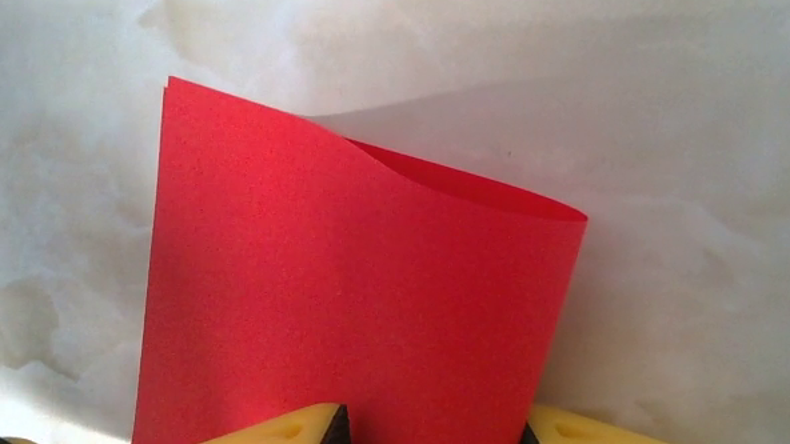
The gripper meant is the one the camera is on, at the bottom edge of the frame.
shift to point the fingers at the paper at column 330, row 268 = Left 19 millimetres, up 23 millimetres.
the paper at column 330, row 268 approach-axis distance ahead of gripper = 17 millimetres.
